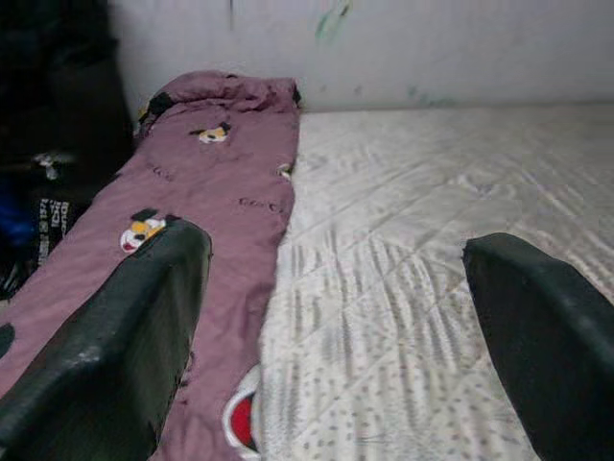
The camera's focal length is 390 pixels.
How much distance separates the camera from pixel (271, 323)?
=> Somewhere near 58.6 cm.
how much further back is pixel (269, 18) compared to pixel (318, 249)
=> Pixel (269, 18) is farther by 50.6 cm.
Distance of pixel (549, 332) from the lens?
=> Close to 6.8 cm.
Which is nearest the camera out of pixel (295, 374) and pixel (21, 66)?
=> The closer one is pixel (295, 374).
